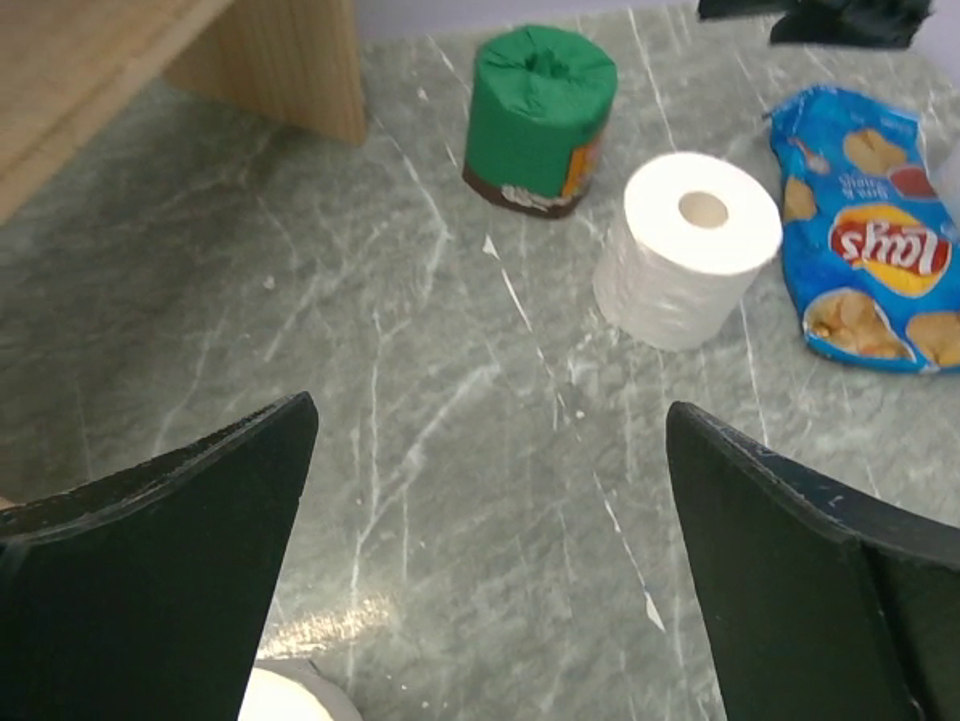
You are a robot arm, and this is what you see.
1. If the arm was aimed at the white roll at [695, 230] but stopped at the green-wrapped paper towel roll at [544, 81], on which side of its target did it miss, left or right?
left
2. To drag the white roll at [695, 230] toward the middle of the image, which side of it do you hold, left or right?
left
